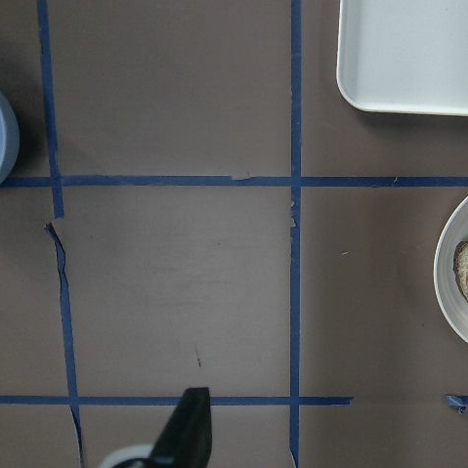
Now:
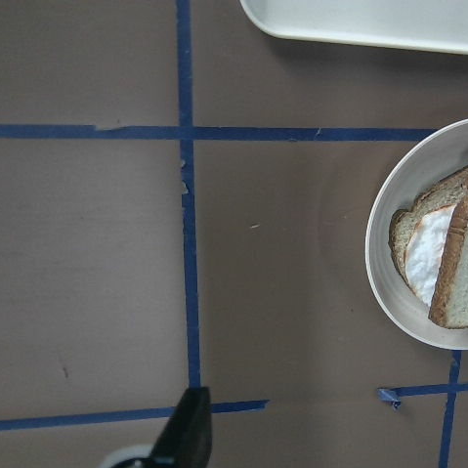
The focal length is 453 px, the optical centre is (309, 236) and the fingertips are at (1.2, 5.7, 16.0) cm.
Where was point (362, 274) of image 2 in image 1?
[431, 294]
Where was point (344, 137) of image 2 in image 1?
[416, 183]
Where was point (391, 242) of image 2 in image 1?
[455, 268]
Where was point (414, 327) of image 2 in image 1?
out of view
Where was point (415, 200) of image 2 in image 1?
out of view
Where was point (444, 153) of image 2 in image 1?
out of view
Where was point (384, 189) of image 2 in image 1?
[449, 224]
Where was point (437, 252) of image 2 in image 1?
out of view
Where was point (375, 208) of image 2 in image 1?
[442, 240]
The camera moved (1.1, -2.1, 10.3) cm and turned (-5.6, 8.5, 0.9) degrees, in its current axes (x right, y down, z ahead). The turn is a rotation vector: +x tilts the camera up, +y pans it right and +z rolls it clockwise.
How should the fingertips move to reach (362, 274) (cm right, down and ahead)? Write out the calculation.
In image 1: (431, 294)
Lens distortion: small
Without the rotation = (431, 294) rotated by (5.6, -8.5, -0.9) degrees = (361, 247)
Parallax in y = 247 - 274 = -27 px
Pixels from centre = 247 - 236 = 11 px
Depth = (focal length · move down - pixels from centre · move ahead) / parallax = (453 · (-2.1) - 11 · 10.3) / (-27) = (-951.3 - 113.3) / (-27) = -1064.6 / (-27) = 39.4 cm
Right of the camera = (x - centre x) · depth / focal length = (362 - 309) · 39.4 / 453 = 4.6 cm
Down from the camera = (y - centre y) · depth / focal length = (274 - 236) · 39.4 / 453 = 3.3 cm
From the fingertips = (right, down, depth) - fingertips = (4.6, 3.3, 39.4) - (1.2, 5.7, 16.0) = (3.4, -2.4, 23.4) cm
If I closed now, would that point be between the fingertips? no
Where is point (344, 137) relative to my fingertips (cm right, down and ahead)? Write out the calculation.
In image 1: (416, 183)
Lens distortion: small
Without the rotation = (416, 183) rotated by (5.6, -8.5, -0.9) degrees = (347, 138)
Parallax in x = 347 - 344 = 3 px, too small to triangulate
Estimated depth ≈ 36.1 cm
Right of the camera = (x - centre x) · depth / focal length = (344 - 309) · 36.1 / 453 = 2.8 cm
Down from the camera = (y - centre y) · depth / focal length = (137 - 236) · 36.1 / 453 = -7.9 cm
From the fingertips = (right, down, depth) - fingertips = (2.8, -7.9, 36.1) - (1.2, 5.7, 16.0) = (1.6, -13.6, 20.1) cm
If I closed now, would that point be between the fingertips? no
